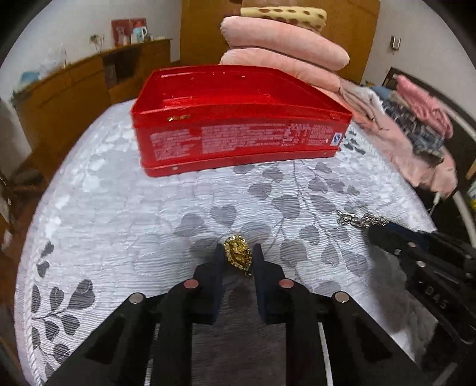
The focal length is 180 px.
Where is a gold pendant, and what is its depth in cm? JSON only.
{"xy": [237, 249], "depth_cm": 12.3}
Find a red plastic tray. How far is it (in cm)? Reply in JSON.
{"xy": [200, 117], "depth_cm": 13.2}
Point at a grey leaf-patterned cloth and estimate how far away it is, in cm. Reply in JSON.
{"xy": [111, 232], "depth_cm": 12.2}
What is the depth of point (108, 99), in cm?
117.9
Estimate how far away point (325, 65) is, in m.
0.643
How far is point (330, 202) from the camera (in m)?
0.169
